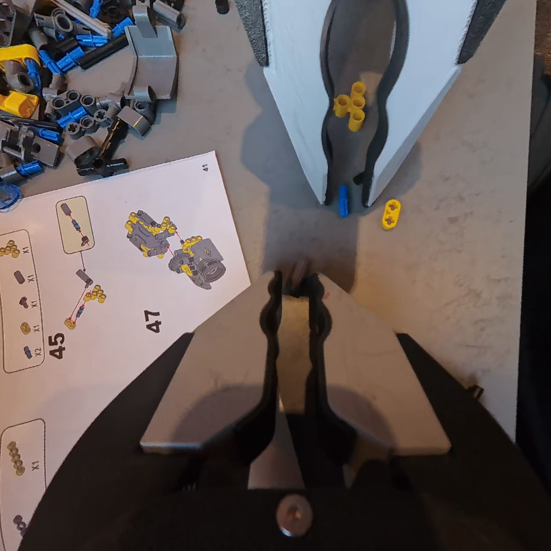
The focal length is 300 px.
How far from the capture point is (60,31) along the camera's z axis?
18.5 cm

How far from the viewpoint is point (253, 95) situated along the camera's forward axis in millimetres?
181

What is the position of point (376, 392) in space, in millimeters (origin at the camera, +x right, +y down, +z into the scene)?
(26, 30, 72)

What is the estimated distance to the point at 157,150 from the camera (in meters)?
0.177

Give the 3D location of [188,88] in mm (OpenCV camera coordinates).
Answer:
(-47, -103, 184)

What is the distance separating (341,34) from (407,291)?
6.06 inches

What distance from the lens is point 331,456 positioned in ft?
0.236

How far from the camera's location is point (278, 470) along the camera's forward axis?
131 mm

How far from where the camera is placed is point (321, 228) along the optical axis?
0.527 ft

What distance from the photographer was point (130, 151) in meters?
0.177

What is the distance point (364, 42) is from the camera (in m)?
0.185

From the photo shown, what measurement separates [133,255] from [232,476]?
0.432ft

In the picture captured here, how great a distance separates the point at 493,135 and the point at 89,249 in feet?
0.734

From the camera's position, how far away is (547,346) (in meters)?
0.174

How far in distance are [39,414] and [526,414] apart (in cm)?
28.0

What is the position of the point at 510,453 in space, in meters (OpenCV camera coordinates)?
(0.049, 0.037, 0.055)

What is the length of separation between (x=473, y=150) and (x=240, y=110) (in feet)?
0.426

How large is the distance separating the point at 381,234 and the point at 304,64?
0.082 meters
